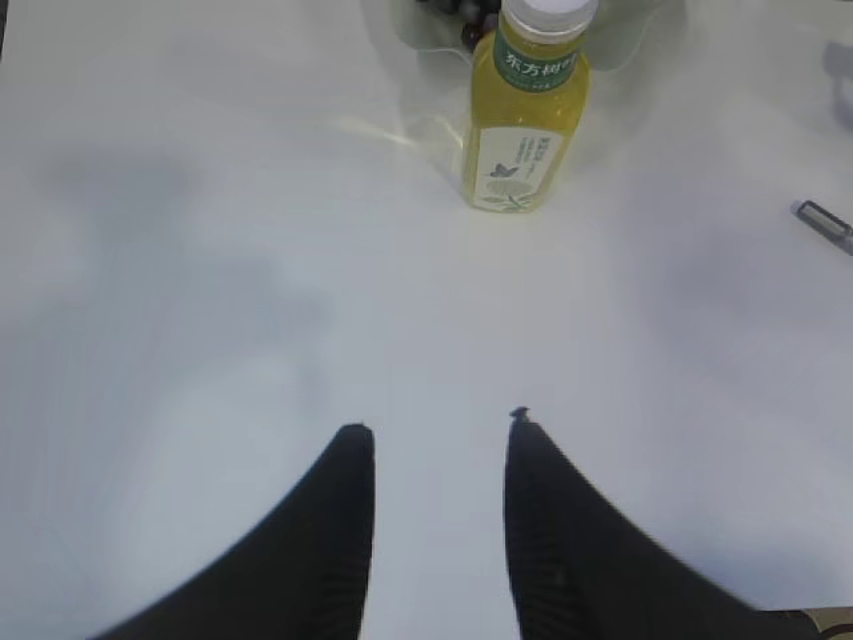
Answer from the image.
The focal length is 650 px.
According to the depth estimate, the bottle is 0.305 m from the camera.
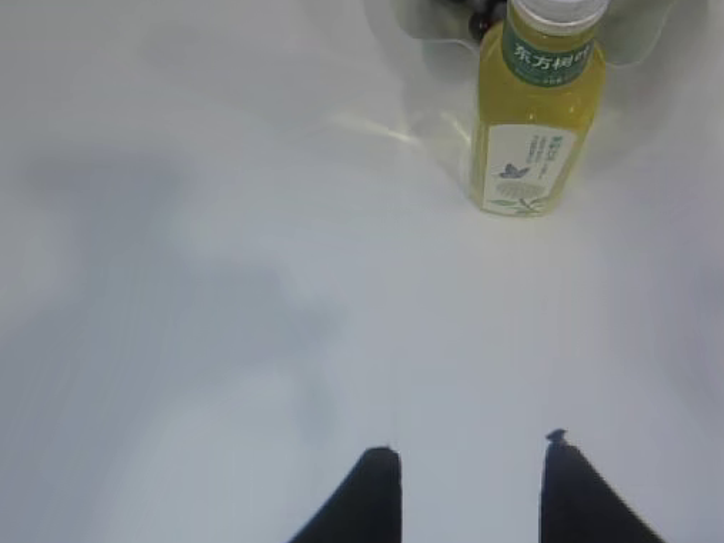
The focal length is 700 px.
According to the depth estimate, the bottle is 0.303 m from the camera.
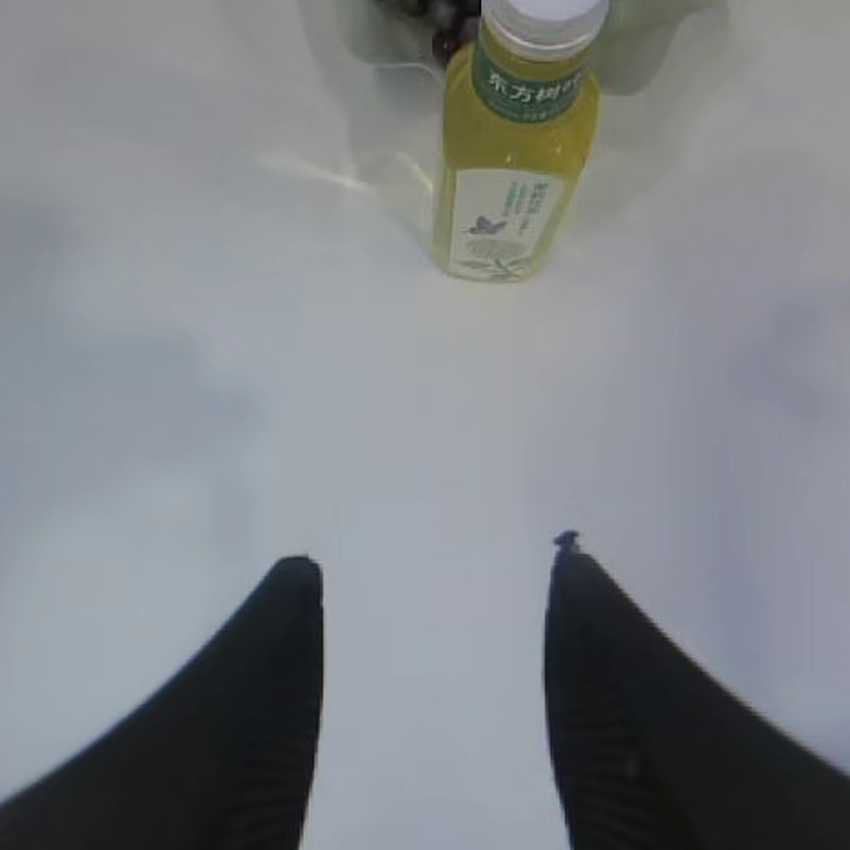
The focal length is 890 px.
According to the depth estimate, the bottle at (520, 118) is 0.330 m from the camera.
